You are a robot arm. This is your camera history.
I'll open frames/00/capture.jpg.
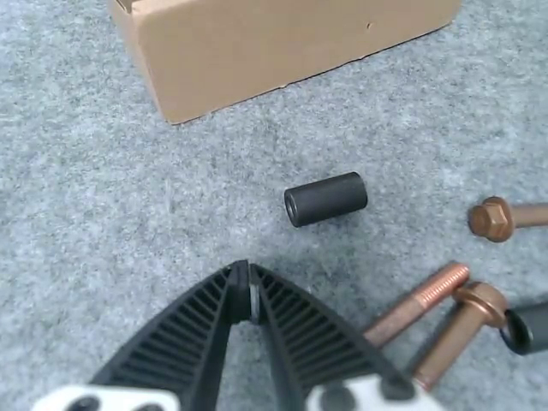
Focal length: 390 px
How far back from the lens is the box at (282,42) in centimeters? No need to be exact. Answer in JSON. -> {"answer_cm": 19}
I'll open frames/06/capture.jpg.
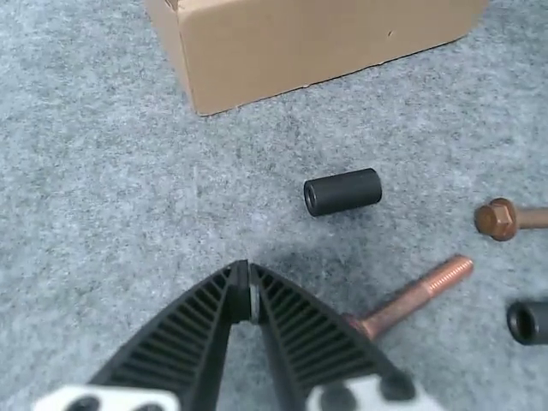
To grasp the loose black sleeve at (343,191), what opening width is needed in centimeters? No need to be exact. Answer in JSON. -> {"answer_cm": 2}
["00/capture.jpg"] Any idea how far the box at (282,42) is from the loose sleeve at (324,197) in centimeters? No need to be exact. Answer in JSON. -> {"answer_cm": 8}
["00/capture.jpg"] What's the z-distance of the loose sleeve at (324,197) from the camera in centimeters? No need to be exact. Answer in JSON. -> {"answer_cm": 17}
